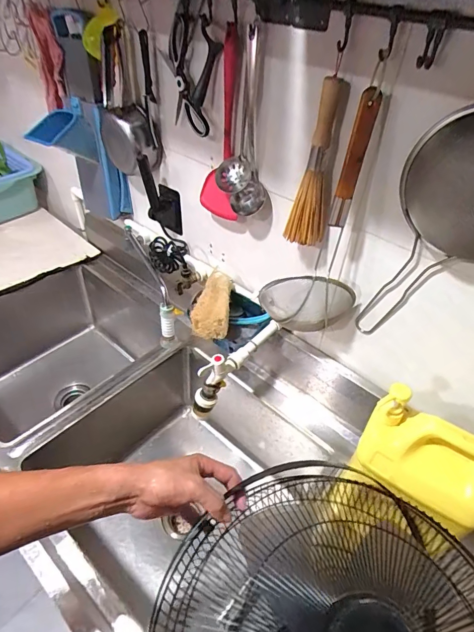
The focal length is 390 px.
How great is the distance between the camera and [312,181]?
62.3cm

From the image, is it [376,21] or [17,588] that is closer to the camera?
[376,21]

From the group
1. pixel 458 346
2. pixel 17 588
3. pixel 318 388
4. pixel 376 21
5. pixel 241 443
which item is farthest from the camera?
pixel 17 588

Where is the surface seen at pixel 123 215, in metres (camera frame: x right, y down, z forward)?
(-0.318, -0.281, 1.088)

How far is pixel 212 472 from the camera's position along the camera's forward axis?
19.44 inches

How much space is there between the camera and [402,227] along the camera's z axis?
1.934 ft

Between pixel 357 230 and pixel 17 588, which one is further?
pixel 17 588

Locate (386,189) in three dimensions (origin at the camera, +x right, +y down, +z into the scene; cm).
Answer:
(22.7, -19.3, 59.2)

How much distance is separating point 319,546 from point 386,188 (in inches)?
20.95

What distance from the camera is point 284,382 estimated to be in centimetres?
92.4

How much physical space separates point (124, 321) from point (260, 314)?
70.9 centimetres

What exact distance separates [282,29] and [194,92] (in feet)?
0.681

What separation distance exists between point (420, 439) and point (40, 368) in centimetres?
115.3

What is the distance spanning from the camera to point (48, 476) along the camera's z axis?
1.342ft

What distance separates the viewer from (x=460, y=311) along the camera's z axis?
2.002 ft

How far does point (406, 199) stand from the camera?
21.82 inches

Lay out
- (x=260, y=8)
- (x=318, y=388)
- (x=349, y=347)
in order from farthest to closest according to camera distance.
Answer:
1. (x=318, y=388)
2. (x=349, y=347)
3. (x=260, y=8)

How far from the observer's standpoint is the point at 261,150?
2.306ft

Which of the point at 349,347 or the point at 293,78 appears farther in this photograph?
the point at 349,347

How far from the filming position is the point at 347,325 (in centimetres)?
77.4

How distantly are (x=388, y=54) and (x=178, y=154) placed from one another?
1.538 feet

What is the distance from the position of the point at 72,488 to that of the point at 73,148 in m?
0.848

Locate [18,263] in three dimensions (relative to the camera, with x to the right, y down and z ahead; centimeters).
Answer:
(-65.3, -15.6, 116.2)
